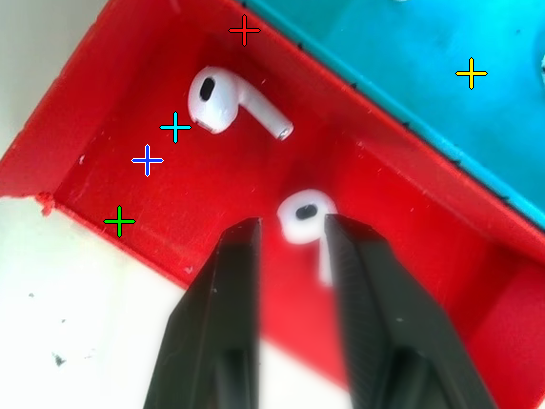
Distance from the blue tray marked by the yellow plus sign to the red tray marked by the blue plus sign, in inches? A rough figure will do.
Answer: Straight line: 5 inches.
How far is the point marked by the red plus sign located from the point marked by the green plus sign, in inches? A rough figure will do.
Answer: Just about 3 inches.
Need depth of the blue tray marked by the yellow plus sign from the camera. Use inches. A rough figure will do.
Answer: Approximately 6 inches.
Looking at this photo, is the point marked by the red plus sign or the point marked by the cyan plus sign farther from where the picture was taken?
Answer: It would be the point marked by the cyan plus sign.
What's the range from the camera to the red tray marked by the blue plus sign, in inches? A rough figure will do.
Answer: The red tray marked by the blue plus sign sits about 5 inches away.
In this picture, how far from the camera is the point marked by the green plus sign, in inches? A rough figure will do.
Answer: Estimated at 5 inches.
